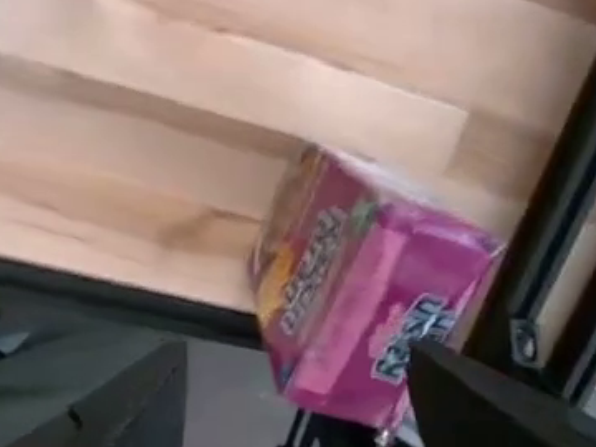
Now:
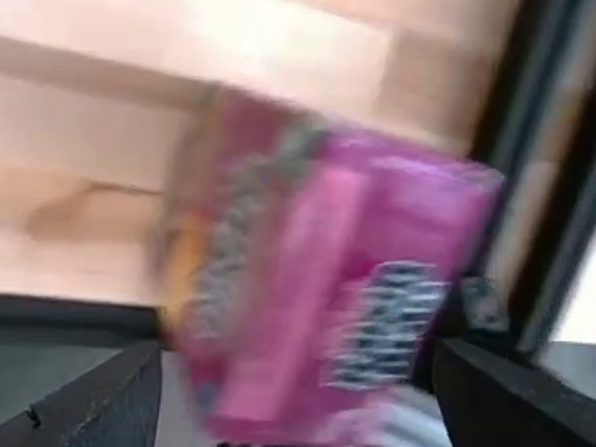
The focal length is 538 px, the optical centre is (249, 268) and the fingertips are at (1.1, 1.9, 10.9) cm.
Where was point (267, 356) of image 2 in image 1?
[328, 350]
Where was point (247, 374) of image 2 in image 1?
[312, 361]
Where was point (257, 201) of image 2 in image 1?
[334, 243]
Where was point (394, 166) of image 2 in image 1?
[431, 232]
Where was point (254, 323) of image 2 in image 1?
[320, 326]
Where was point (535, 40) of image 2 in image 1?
[592, 125]
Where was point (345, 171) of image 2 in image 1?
[396, 233]
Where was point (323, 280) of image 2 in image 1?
[374, 302]
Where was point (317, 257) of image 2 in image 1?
[371, 287]
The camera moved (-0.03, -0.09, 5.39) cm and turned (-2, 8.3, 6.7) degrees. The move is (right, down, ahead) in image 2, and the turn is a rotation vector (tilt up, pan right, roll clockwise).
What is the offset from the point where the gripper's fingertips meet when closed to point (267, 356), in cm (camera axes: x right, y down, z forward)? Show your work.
In image 1: (328, 350)
Lens distortion: small
Corrected for the turn = (328, 350) rotated by (2, -8.3, -6.7) degrees = (257, 325)
Disparity in y = 325 − 356 = -31 px
Pixels from centre = 325 − 268 = 57 px
Depth = (focal length × move down − pixels from centre × move ahead) / disparity = (538 × (-0.09) − 57 × 5.39) / (-31) = (-48.42 − 307.23) / (-31) = -355.65 / (-31) = 11.5 cm
Right of the camera = (x − centre x) × depth / focal length = (267 − 249) × 11.5 / 538 = 0.4 cm
Down from the camera = (y − centre y) × depth / focal length = (356 − 268) × 11.5 / 538 = 1.9 cm
Offset = (right, down, depth) − fingertips = (0.4, 1.9, 11.5) − (1.1, 1.9, 10.9) = (-0.7, 0.0, 0.6) cm
If I closed now, would that point be between the fingertips? maybe
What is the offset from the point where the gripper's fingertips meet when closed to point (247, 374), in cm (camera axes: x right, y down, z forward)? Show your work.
In image 1: (312, 361)
Lens distortion: small
Corrected for the turn = (312, 361) rotated by (2, -8.3, -6.7) degrees = (243, 338)
Disparity in y = 338 − 374 = -36 px
Pixels from centre = 338 − 268 = 70 px
Depth = (focal length × move down − pixels from centre × move ahead) / disparity = (538 × (-0.09) − 70 × 5.39) / (-36) = (-48.42 − 377.3) / (-36) = -425.72 / (-36) = 11.8 cm
Right of the camera = (x − centre x) × depth / focal length = (247 − 249) × 11.8 / 538 = 0.0 cm
Down from the camera = (y − centre y) × depth / focal length = (374 − 268) × 11.8 / 538 = 2.3 cm
Offset = (right, down, depth) − fingertips = (0.0, 2.3, 11.8) − (1.1, 1.9, 10.9) = (-1.1, 0.4, 0.9) cm
If I closed now, would that point be between the fingertips? maybe
